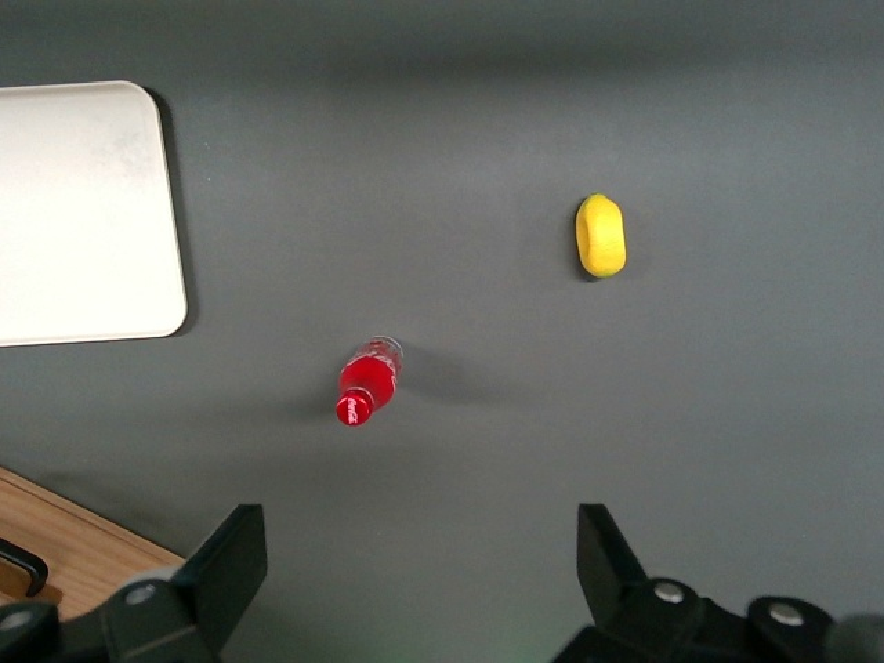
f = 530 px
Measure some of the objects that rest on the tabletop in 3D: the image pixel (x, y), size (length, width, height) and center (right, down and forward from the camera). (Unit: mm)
1. red soda bottle: [368, 380], [45, 42, 190], [-66, 35, 513] mm
2. yellow object: [601, 242], [83, 41, 49], [164, -102, 560] mm

